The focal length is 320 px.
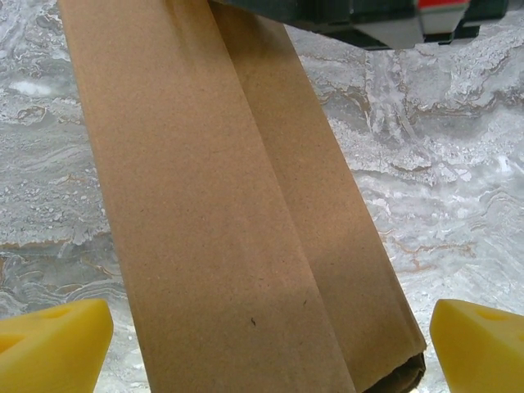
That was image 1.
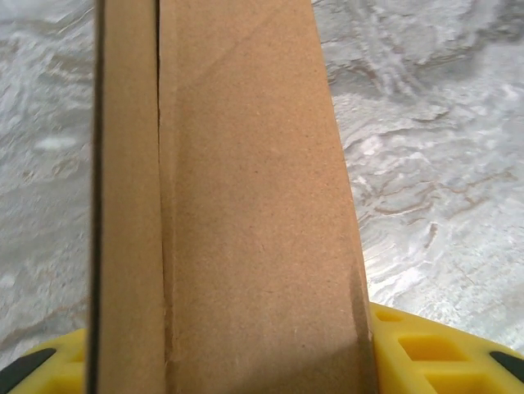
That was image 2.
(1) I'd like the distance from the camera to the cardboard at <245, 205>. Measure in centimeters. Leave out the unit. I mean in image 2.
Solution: 7.6
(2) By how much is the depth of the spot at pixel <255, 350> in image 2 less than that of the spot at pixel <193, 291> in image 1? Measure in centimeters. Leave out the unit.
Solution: 2.0
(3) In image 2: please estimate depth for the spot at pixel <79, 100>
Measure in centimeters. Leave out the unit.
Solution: 28.6
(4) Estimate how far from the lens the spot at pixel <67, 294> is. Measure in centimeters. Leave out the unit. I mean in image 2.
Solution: 22.8
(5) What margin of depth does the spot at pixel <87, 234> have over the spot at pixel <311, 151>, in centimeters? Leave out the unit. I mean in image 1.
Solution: 13.4
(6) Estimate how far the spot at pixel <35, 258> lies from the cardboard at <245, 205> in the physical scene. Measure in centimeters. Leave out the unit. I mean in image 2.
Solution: 23.4
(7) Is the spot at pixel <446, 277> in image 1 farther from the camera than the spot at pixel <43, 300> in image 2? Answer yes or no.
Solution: yes
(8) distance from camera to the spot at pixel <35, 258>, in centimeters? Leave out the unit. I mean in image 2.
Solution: 23.5
